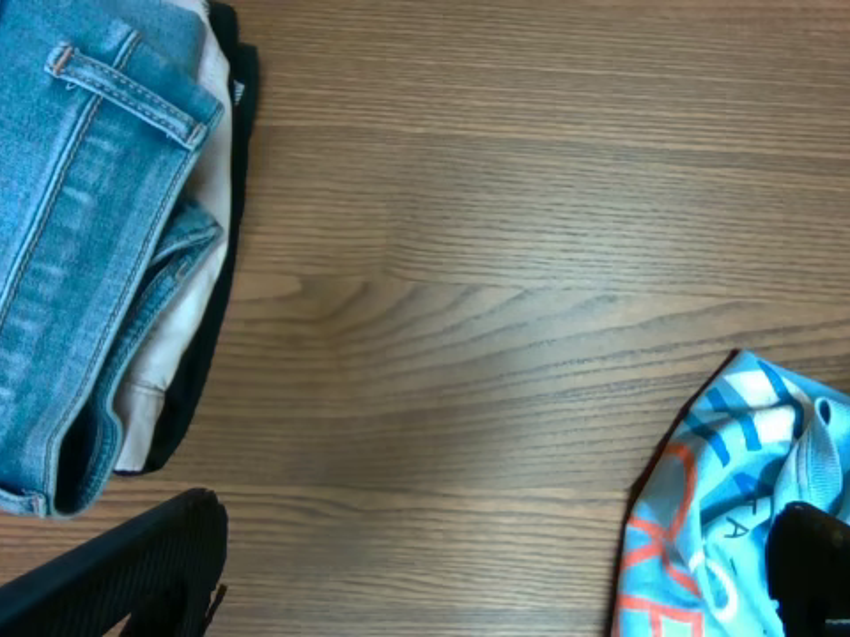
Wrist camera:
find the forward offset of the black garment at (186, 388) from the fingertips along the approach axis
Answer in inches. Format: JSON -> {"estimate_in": 7.6}
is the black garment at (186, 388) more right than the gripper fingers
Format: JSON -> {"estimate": false}
